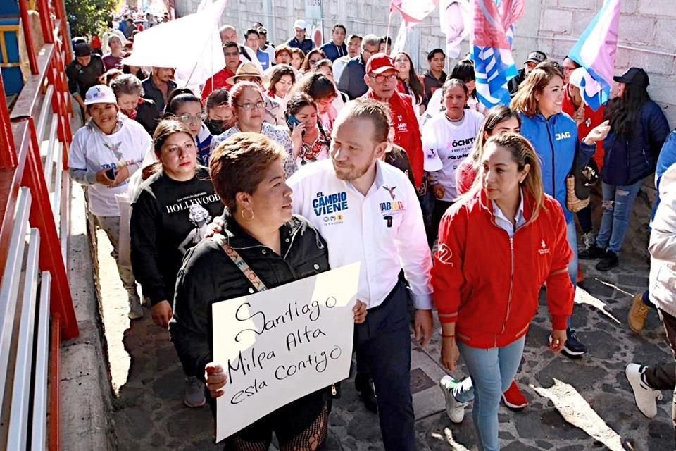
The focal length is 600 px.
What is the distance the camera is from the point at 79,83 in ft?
30.9

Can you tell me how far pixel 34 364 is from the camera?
3.13 m

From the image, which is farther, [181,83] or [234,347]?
[181,83]

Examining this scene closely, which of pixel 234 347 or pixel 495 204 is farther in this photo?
pixel 495 204

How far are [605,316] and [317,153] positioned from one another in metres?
2.72

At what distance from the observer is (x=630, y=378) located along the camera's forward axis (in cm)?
363

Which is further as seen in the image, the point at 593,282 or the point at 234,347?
the point at 593,282

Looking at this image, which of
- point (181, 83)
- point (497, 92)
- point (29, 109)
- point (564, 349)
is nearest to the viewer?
point (29, 109)

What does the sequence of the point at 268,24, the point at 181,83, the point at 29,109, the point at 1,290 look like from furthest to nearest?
the point at 268,24 → the point at 181,83 → the point at 29,109 → the point at 1,290

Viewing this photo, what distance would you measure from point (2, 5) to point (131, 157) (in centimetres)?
310

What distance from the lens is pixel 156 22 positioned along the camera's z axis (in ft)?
74.0

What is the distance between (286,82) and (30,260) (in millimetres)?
3761

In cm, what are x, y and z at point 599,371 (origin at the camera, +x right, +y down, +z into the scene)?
(180, 100, 413)

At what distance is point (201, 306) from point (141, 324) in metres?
2.98

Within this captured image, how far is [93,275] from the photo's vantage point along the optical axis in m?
4.54

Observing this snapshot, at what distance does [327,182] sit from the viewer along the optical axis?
2748mm

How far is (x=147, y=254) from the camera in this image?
334cm

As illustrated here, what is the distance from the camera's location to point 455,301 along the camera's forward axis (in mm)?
2844

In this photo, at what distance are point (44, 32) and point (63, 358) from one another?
16.8 ft

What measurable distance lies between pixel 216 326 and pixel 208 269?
0.23 meters

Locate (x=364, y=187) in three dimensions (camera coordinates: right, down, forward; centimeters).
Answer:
(12, -18, 280)

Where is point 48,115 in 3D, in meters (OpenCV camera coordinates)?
(-3.09, -1.18, 6.44)

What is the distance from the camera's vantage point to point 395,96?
5.21m
